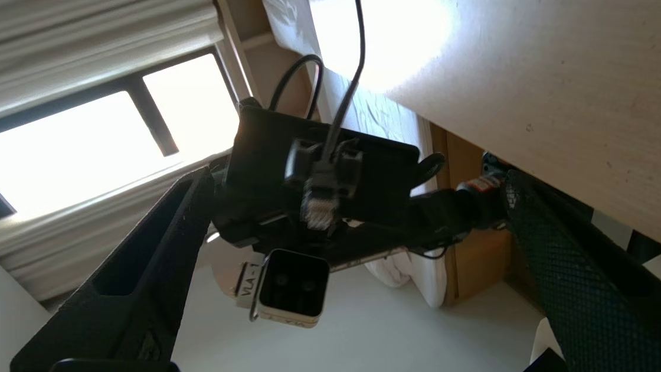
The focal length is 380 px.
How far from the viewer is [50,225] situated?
85.87 inches

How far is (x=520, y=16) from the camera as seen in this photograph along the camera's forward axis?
1.376 feet

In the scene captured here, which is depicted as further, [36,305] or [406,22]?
[36,305]

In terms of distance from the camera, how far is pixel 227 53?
7.127ft

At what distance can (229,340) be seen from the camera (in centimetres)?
206.2

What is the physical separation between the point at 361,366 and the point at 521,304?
0.818m

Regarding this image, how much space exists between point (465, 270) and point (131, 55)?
1.991 m

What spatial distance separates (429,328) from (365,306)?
1.173ft

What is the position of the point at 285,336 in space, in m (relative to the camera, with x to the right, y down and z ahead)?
(-0.237, 0.794, 2.004)

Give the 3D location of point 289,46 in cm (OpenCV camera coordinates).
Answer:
(-22.2, -74.6, 206.6)

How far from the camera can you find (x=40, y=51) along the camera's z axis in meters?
1.808

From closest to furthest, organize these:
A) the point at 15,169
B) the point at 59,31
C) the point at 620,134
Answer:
the point at 620,134 < the point at 59,31 < the point at 15,169

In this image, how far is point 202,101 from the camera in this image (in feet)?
7.703

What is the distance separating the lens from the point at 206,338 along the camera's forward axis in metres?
2.112

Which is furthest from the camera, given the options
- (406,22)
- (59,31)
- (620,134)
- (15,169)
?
(15,169)

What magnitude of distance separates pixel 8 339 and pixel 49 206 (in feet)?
2.413

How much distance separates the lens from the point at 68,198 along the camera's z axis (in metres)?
2.270

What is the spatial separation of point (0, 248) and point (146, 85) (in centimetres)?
124.7

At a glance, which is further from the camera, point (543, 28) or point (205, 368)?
point (205, 368)

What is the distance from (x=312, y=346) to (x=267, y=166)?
74.23 inches

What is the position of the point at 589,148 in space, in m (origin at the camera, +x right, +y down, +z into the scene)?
(0.275, -0.040, 0.405)

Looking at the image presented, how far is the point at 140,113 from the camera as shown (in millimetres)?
2248

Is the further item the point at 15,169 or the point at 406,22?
the point at 15,169
